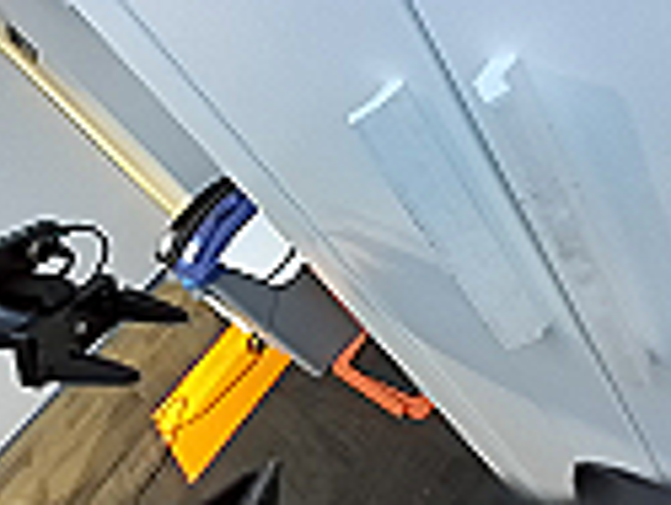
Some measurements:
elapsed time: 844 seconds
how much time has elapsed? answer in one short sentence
844 seconds have elapsed.
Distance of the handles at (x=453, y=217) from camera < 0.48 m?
Yes
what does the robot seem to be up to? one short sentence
it seems to be working near a white cabinet, maybe to open it.
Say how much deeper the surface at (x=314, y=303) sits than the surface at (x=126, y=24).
1.27 m
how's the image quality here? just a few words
blurry and low resolution
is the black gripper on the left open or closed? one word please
open
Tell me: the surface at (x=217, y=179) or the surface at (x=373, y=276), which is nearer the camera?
The surface at (x=373, y=276)
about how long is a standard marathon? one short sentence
a marathon is about 42.2 kilometers long.
